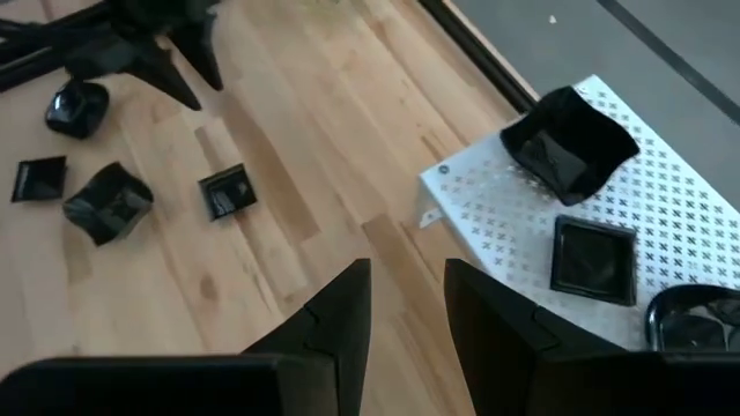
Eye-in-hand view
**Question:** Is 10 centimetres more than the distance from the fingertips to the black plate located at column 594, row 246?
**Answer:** no

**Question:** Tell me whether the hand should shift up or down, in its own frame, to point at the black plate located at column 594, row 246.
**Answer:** down

